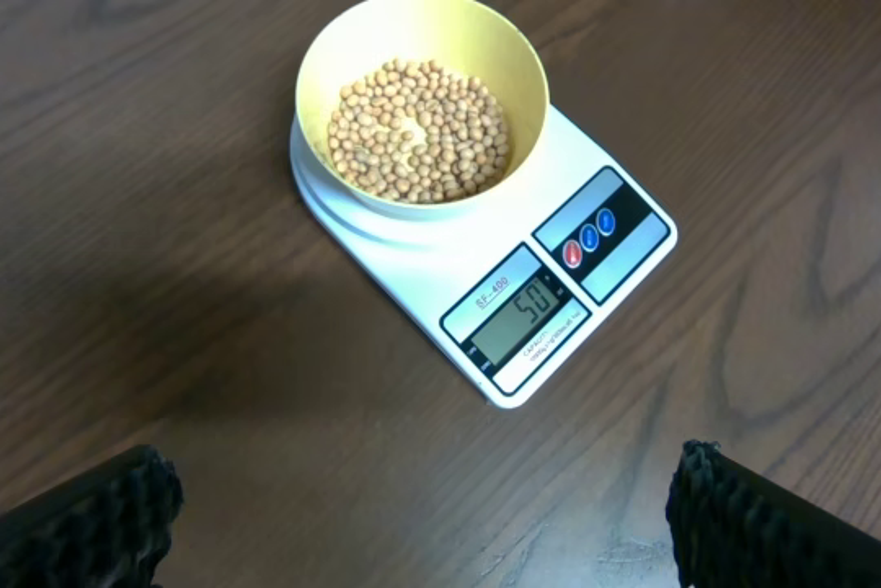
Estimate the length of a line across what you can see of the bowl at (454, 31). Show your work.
Physical span ≈ 12.0 cm
Edges: (297, 109), (547, 109)
Span in pixels = 547 − 297 = 250 px
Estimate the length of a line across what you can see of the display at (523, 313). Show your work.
Physical span ≈ 5.1 cm
Edges: (483, 352), (549, 289)
Span in pixels = √((549 − 483)² + (352 − 289)²) = 91 px
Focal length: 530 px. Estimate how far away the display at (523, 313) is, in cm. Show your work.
Distance from the camera = focal length × physical span / span in pixels = 530 × 5.1 / 91 = 29.7 cm
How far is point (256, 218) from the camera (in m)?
0.314
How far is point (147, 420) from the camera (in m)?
0.276
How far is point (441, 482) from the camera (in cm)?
27.4
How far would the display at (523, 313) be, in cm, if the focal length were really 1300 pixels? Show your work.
Distance from the camera = focal length × physical span / span in pixels = 1300 × 5.1 / 91 = 72.9 cm
